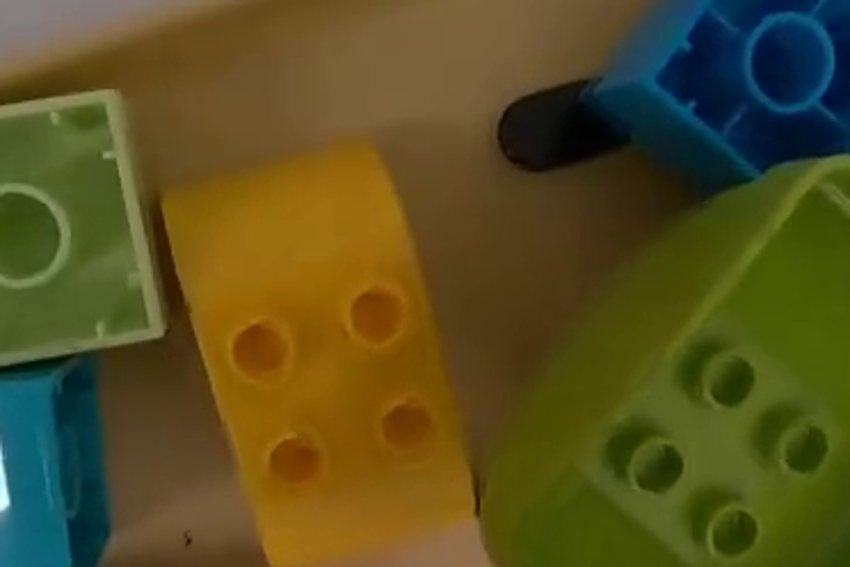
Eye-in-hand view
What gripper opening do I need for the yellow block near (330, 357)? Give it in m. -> I'd say 0.033 m.
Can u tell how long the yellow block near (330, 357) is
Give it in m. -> 0.059 m, roughly.
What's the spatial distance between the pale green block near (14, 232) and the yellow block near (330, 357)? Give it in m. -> It comes to 0.046 m.
